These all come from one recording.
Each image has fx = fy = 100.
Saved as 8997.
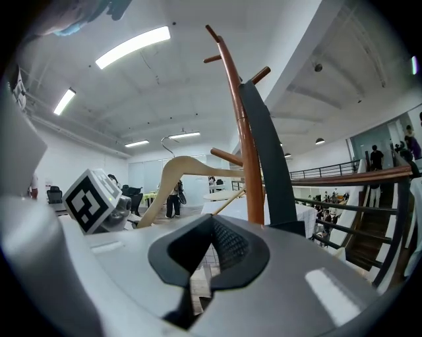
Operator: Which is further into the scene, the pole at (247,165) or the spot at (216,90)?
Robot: the spot at (216,90)
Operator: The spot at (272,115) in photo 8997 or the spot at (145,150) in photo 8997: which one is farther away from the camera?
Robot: the spot at (145,150) in photo 8997
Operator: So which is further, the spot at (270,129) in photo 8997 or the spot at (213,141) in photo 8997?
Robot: the spot at (213,141) in photo 8997
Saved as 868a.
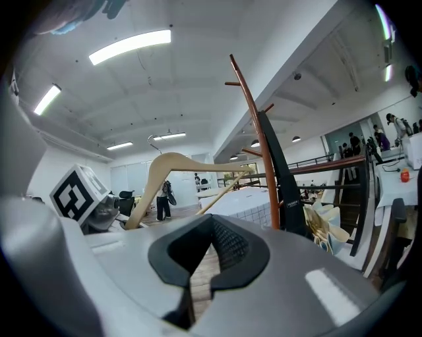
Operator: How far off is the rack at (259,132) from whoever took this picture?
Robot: ~35 cm
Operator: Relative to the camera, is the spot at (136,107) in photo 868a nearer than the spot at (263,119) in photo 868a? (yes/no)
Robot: no
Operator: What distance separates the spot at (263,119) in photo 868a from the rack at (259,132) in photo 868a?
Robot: ~6 cm
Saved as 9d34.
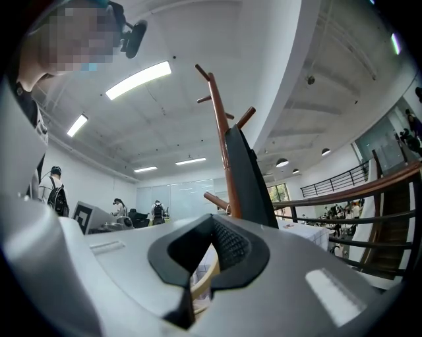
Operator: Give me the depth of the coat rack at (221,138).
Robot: ~23 cm
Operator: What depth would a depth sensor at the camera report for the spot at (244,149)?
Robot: ~18 cm
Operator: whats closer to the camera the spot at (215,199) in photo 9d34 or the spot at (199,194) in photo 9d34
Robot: the spot at (215,199) in photo 9d34
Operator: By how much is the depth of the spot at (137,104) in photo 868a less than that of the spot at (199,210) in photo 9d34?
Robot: 167 cm
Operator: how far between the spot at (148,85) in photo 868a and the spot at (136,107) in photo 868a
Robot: ~95 cm
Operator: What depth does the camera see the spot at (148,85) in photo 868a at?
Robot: ~185 cm
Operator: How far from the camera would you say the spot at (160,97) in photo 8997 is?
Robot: ~240 cm
